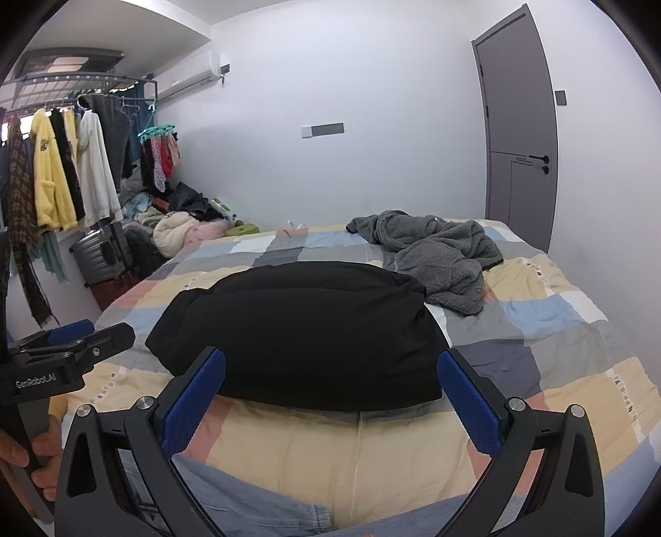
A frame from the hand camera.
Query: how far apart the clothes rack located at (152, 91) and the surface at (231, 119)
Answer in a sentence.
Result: Going straight from the clothes rack located at (152, 91) to the surface at (231, 119) covers 0.88 metres.
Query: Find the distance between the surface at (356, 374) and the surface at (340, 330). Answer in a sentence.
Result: Measured in 3D, the distance from the surface at (356, 374) to the surface at (340, 330) is 0.07 metres.
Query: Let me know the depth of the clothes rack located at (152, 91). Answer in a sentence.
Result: Seen from the camera, the clothes rack located at (152, 91) lies at a depth of 1.37 metres.
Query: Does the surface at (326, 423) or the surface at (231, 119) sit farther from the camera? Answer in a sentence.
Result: Comparing the surface at (231, 119) and the surface at (326, 423), the more distant object is the surface at (231, 119).
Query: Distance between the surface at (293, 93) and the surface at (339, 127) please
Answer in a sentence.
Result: The surface at (339, 127) lies at a distance from the surface at (293, 93) of about 0.48 metres.
